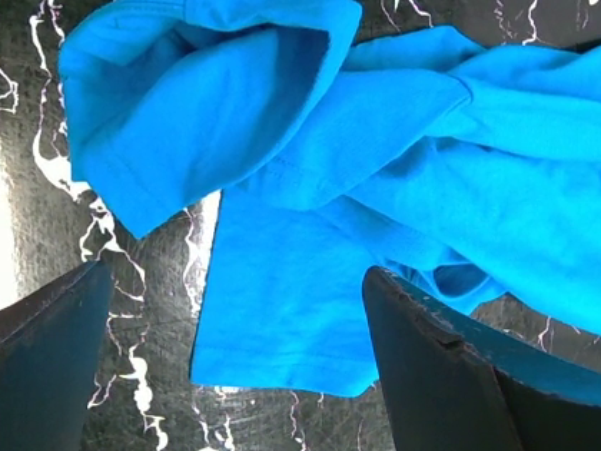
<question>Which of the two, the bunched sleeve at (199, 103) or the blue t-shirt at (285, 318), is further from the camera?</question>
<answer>The blue t-shirt is further.</answer>
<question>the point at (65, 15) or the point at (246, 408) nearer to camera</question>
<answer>The point at (65, 15), it seems.</answer>
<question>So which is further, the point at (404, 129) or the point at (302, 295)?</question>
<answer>The farther one is the point at (302, 295).</answer>
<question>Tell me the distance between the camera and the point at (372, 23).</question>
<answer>The point at (372, 23) sits about 27.5 cm away.</answer>
